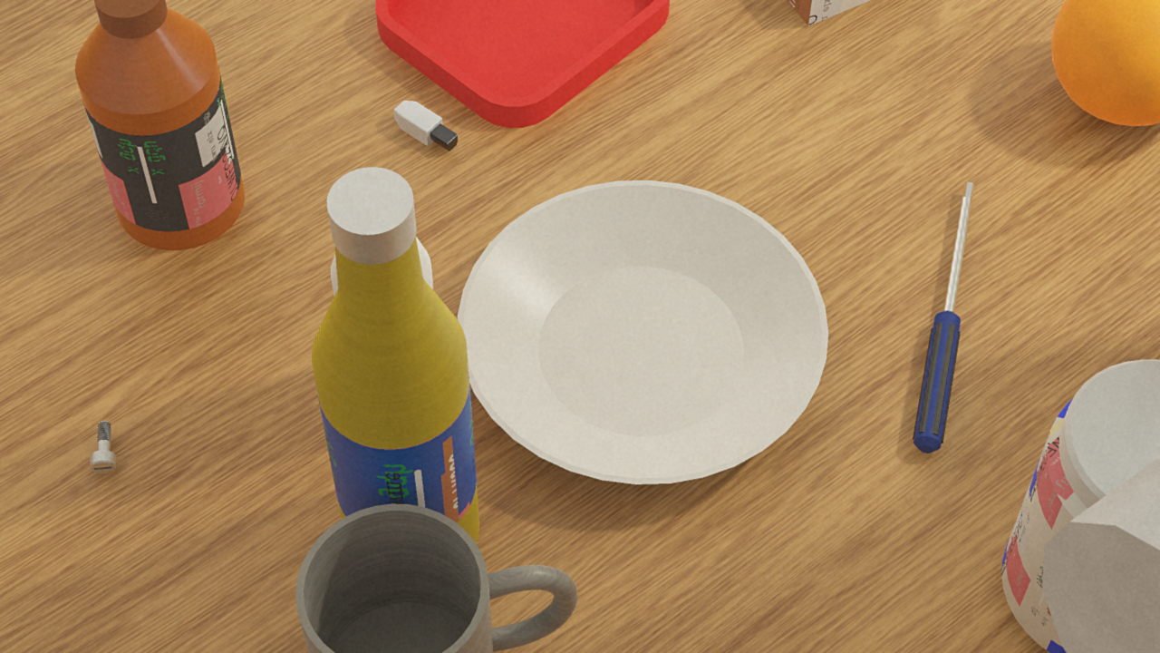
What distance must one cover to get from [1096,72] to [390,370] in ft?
1.39

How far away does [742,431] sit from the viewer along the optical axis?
0.88 metres

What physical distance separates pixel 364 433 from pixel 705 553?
187 millimetres

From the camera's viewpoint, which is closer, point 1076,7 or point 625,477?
point 625,477

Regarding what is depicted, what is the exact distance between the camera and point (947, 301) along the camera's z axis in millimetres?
933

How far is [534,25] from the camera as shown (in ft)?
3.42

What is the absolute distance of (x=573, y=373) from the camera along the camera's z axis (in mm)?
914

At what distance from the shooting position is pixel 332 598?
80.7cm

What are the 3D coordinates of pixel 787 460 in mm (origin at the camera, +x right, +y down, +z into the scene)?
(94, 61, 892)

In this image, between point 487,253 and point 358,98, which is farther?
point 358,98

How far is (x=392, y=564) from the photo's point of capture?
81.6 centimetres

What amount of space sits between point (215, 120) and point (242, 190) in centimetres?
6.8

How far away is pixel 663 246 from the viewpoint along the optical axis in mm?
951

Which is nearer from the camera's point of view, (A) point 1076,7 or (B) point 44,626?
(B) point 44,626

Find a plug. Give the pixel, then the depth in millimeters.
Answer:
[424,125], 990 millimeters

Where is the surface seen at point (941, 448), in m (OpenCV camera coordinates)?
(0.165, 0.056, 0.896)

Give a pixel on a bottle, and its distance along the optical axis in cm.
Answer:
(391, 363), 72.6 cm

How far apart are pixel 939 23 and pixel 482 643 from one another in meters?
0.46

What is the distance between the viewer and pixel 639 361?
918 mm
